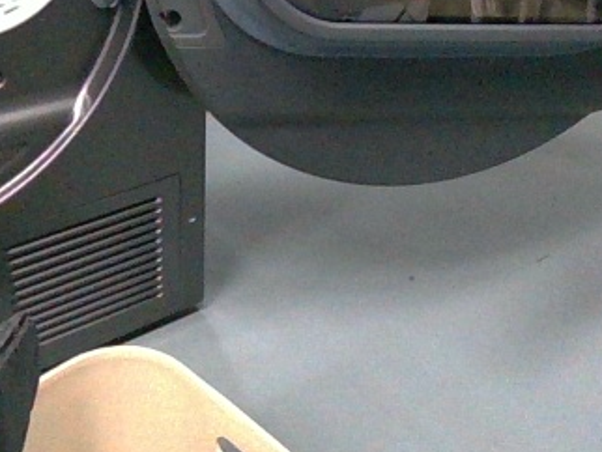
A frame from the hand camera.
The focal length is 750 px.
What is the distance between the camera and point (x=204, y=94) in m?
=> I'd estimate 0.612 m.
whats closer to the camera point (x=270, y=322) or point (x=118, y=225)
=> Closer: point (x=118, y=225)
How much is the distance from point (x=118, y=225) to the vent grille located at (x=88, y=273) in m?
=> My estimate is 0.057 m.
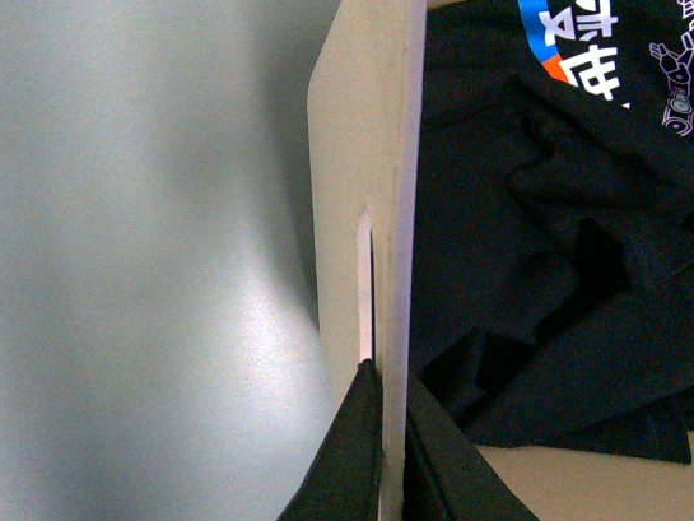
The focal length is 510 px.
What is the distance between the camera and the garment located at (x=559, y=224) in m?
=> I'd estimate 0.289 m.
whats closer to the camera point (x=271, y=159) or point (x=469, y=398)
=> Closer: point (x=469, y=398)
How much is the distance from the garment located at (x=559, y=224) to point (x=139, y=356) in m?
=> My estimate is 0.271 m.
